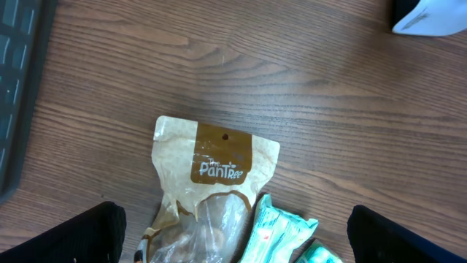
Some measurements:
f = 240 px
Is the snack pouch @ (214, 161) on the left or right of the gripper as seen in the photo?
left
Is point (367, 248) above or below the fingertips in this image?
below
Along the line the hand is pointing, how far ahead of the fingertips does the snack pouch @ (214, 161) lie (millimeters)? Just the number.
142
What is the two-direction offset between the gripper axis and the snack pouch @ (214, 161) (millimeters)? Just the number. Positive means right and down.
(-20, 67)
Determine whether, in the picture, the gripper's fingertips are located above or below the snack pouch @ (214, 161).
below
